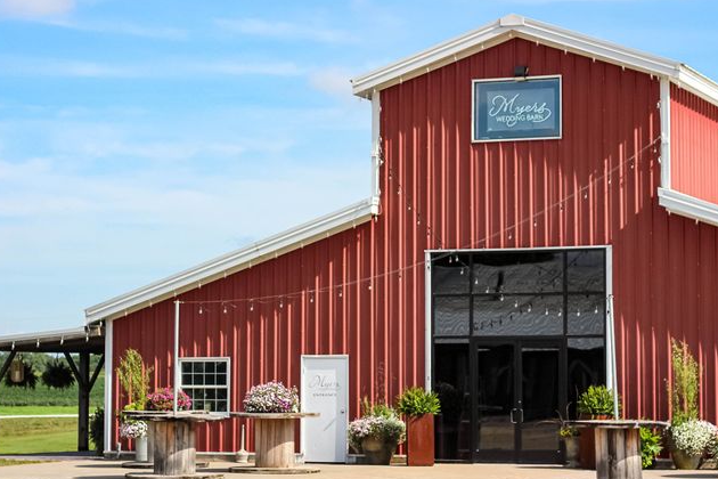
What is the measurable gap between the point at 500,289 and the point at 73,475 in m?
8.31

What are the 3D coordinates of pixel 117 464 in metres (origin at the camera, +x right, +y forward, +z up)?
(-4.38, 27.23, -4.09)

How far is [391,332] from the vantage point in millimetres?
27679

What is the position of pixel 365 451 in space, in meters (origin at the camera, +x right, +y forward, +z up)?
(0.11, 27.08, -3.84)

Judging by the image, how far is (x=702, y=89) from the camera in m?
27.6

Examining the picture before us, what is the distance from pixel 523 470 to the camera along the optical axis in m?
25.3

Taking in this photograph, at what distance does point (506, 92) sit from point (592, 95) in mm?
1580

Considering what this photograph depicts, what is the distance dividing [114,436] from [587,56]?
38.1ft

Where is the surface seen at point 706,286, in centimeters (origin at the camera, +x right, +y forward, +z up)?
(601, 2569, -82)

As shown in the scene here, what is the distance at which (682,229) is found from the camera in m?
26.0

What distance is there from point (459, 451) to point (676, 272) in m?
5.13

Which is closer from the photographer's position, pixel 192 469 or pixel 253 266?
pixel 192 469

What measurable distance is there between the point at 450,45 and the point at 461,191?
2.71 m

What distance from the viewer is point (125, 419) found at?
27350 mm

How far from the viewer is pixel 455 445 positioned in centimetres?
2731

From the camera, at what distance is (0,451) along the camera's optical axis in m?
34.8

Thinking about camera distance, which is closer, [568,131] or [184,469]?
[184,469]

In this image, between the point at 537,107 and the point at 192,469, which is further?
the point at 537,107

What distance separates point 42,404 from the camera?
73.4 metres

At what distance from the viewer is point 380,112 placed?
28356 mm

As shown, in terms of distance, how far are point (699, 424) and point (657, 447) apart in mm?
819
